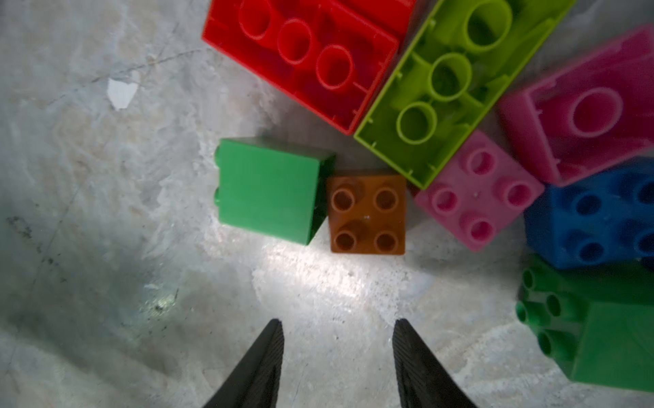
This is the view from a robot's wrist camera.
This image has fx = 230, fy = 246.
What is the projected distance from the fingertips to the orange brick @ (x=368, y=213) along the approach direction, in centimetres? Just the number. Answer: 1.9
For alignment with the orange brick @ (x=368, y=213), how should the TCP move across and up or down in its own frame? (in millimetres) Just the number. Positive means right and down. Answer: (13, -42)
